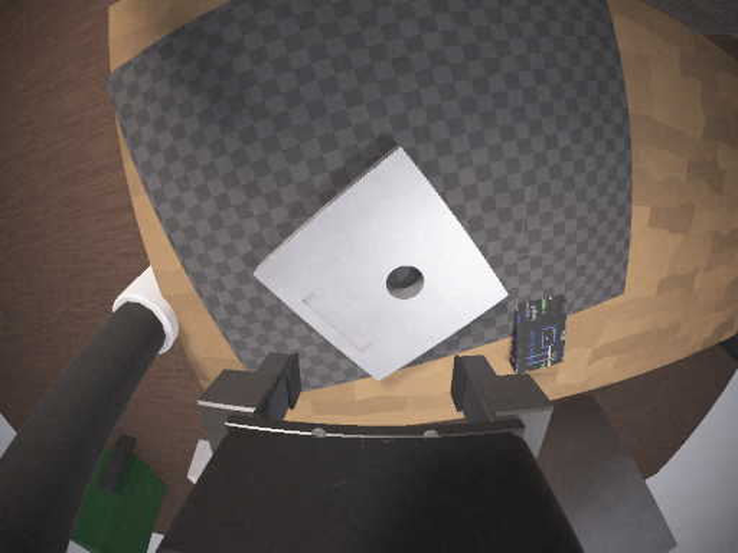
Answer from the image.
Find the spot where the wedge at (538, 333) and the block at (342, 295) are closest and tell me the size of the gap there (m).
0.037
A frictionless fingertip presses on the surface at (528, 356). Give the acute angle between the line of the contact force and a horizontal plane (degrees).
75
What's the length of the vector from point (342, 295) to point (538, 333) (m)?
0.247
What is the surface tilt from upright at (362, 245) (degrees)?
90
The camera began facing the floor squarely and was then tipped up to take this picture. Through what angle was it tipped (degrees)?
28
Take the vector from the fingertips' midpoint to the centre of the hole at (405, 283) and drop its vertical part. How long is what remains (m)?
0.058
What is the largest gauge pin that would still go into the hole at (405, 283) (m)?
0.037
